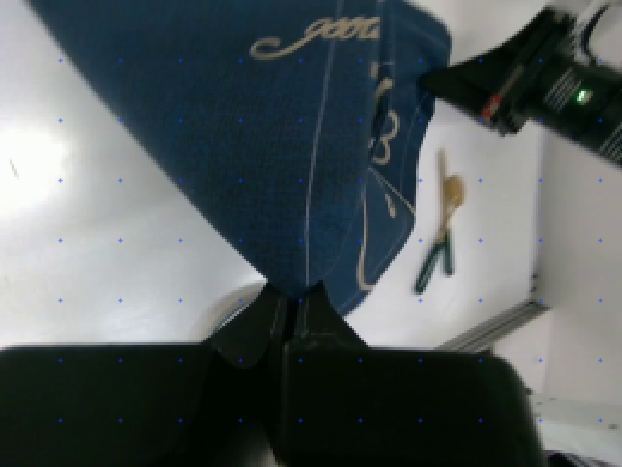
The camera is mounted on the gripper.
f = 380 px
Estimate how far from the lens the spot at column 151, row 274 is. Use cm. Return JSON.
{"answer_cm": 37.7}
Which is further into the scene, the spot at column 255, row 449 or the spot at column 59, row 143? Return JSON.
{"answer": "spot at column 59, row 143"}
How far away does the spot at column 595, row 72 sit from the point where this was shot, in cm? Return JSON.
{"answer_cm": 30.0}
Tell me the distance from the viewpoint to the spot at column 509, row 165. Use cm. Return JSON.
{"answer_cm": 62.3}
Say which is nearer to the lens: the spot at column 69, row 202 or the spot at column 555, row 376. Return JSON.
{"answer": "spot at column 69, row 202"}
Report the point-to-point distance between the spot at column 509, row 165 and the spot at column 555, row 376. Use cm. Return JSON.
{"answer_cm": 50.1}
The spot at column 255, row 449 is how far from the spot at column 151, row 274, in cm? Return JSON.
{"answer_cm": 33.8}
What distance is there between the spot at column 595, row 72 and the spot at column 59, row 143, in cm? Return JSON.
{"answer_cm": 43.9}
